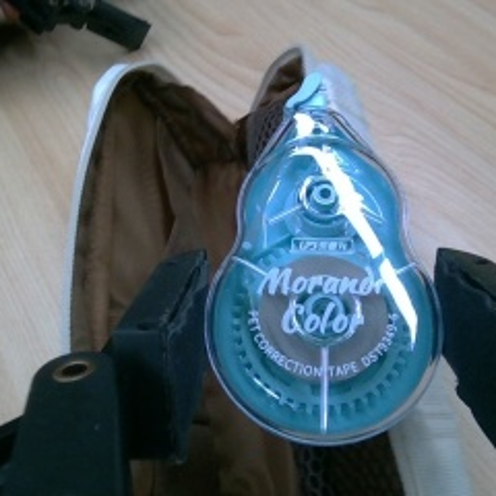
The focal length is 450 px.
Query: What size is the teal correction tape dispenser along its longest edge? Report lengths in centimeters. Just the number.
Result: 6
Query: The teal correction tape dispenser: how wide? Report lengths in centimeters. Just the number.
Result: 4
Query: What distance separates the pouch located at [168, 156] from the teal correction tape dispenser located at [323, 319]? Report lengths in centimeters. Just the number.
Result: 17
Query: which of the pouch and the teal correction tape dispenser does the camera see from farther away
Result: pouch
